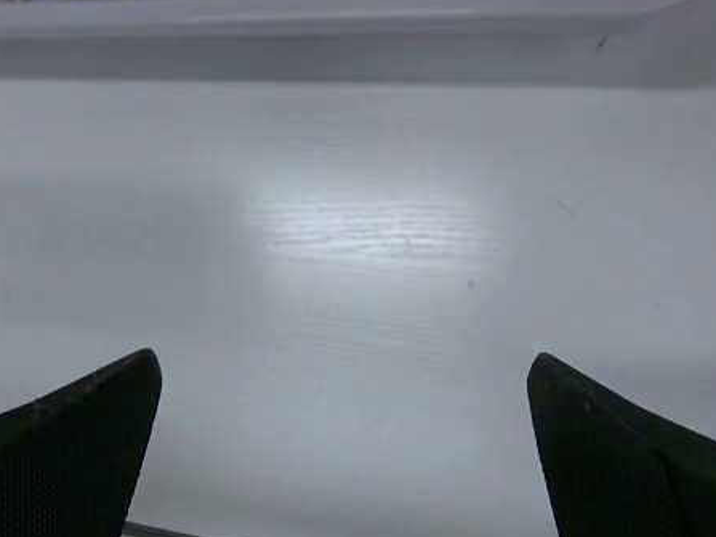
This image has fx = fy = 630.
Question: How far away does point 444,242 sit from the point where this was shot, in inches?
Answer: 15.6 in

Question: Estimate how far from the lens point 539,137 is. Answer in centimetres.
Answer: 37.8 cm

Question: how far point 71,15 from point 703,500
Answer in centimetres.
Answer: 38.3 cm

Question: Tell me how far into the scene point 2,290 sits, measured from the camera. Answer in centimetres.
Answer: 51.1 cm

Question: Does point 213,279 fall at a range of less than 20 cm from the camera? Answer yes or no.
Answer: No

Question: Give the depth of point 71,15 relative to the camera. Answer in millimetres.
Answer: 352 mm

